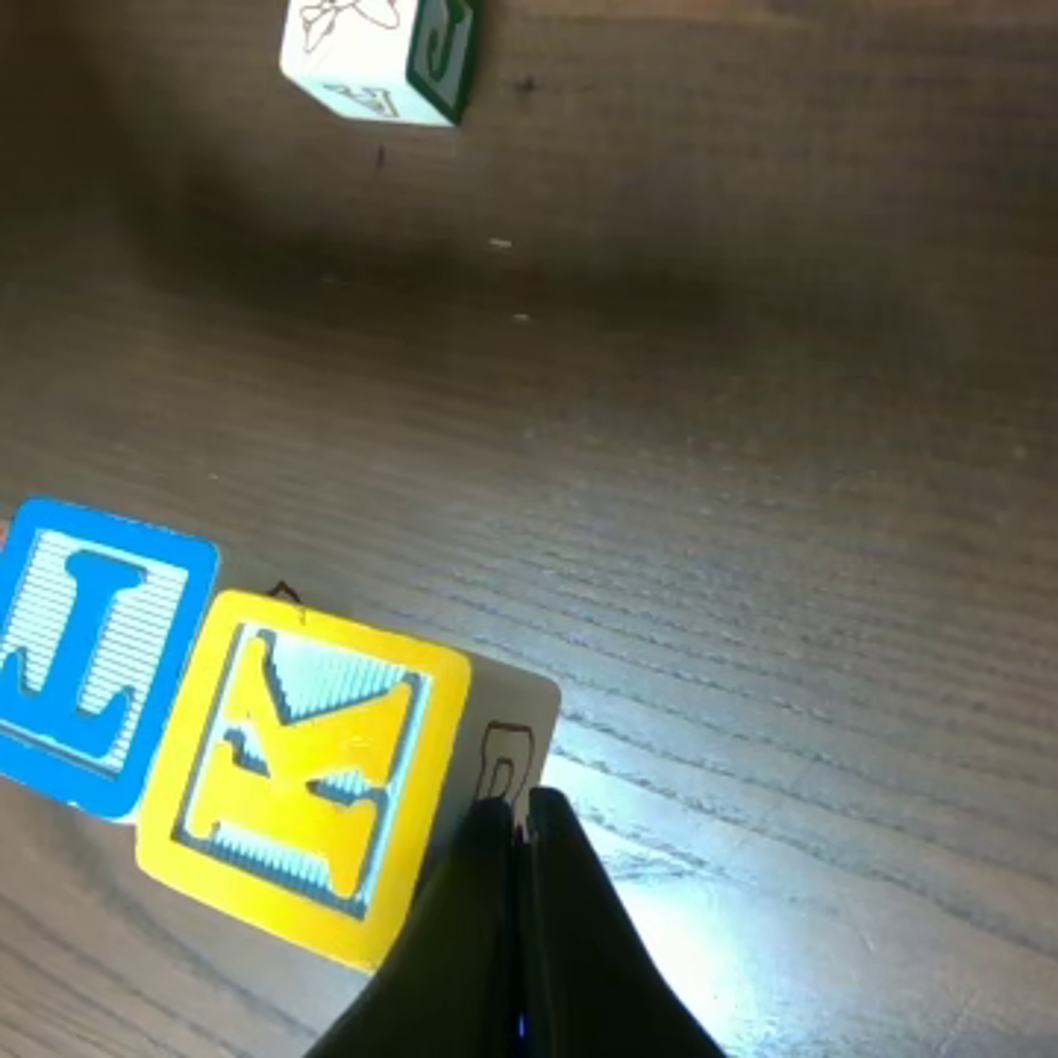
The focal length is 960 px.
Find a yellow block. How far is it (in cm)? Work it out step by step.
Location: (307, 747)
Edge pixels: (253, 925), (348, 622)
Apparent size = sqrt((348 - 253)**2 + (925 - 622)**2) = 318 px
Physical size ~ 2.9 cm
Distance from the camera = focal length * physical size / apparent size = 960 * 2.9 / 318 = 8.8 cm
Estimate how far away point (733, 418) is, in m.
0.20
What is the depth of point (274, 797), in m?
0.09
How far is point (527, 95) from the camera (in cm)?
21.2
